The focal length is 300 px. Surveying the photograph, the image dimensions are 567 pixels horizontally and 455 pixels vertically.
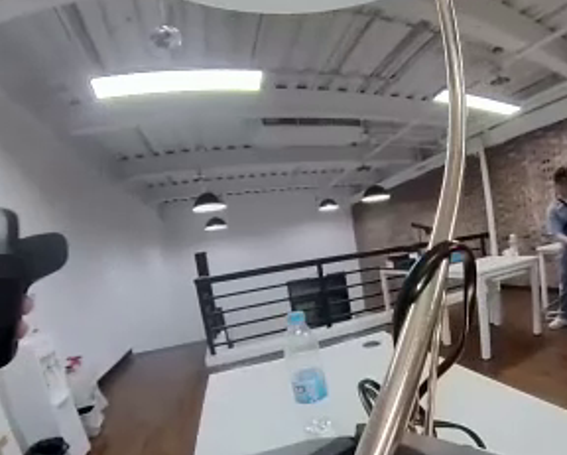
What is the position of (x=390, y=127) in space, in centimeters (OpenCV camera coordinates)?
(173.3, -173.4, 473.6)

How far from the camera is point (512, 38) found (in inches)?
76.01

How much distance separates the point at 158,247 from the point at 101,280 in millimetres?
2184

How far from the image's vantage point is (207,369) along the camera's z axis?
3.320 meters

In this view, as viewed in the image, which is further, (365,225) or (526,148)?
(365,225)

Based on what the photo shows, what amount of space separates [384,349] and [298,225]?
542.5cm

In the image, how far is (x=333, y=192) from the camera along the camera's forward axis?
21.114 ft

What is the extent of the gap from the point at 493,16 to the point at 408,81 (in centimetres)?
164.8

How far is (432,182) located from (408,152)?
84.2cm

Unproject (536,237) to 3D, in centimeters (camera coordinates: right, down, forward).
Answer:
(377.9, 3.9, 349.7)

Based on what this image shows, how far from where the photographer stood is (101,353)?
3.315 metres

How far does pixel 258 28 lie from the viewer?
2495 millimetres

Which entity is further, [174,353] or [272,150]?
[272,150]

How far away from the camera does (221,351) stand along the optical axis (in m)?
3.732

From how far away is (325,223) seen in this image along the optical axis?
6.407m

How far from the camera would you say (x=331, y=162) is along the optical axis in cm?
569.5

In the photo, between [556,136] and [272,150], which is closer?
[556,136]

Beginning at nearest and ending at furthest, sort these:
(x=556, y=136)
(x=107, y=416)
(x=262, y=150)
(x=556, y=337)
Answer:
(x=556, y=337) → (x=107, y=416) → (x=556, y=136) → (x=262, y=150)

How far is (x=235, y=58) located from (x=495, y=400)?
3.336 metres

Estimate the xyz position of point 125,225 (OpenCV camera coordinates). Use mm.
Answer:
(-2680, -78, 5014)

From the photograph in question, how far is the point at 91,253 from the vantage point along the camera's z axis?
371.1 cm

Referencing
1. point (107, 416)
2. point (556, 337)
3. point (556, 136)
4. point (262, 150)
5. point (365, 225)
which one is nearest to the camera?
point (556, 337)

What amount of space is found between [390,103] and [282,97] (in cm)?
152.0
